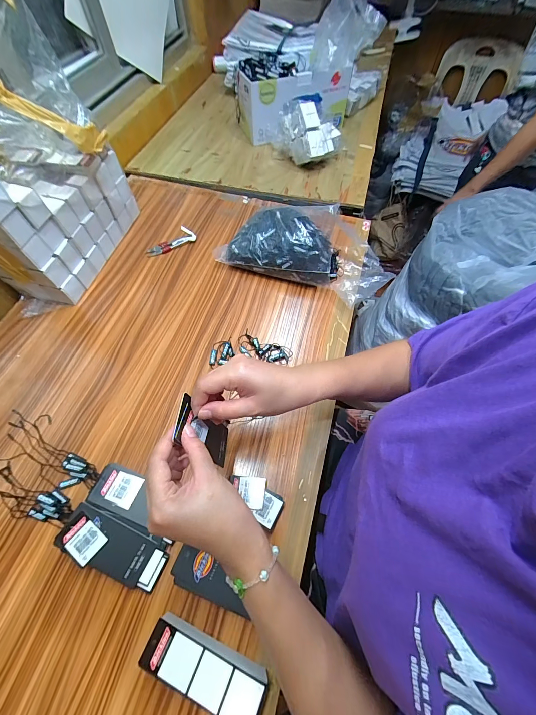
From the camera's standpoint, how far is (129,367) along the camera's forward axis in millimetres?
472

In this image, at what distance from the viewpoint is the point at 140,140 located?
30.92 inches

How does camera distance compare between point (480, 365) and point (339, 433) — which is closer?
point (480, 365)

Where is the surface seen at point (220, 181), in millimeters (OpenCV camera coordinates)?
(-117, -436, 701)

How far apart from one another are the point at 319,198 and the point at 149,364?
1.756ft

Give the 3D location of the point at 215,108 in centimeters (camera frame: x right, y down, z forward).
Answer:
(-16.8, -80.0, 91.0)

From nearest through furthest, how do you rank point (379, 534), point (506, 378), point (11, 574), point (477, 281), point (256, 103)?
point (506, 378) → point (379, 534) → point (11, 574) → point (477, 281) → point (256, 103)

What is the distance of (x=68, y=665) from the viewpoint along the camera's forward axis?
1.004 ft

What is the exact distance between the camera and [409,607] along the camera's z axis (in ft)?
0.611

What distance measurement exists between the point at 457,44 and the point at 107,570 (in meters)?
2.437

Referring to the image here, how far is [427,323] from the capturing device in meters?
0.772

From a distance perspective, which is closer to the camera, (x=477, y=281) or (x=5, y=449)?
(x=5, y=449)

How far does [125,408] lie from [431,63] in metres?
2.165

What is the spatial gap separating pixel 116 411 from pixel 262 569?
0.322 meters

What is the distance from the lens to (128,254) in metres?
0.601

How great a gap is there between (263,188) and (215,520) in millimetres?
711

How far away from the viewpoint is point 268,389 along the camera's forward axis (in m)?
0.272

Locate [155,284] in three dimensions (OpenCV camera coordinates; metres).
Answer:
(-0.221, -0.144, 0.558)

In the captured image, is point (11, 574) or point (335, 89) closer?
point (11, 574)

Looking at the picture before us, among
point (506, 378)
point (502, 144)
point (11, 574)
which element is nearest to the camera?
point (506, 378)

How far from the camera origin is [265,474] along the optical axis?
1.289 ft

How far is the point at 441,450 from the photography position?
0.227m

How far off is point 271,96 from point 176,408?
799 mm
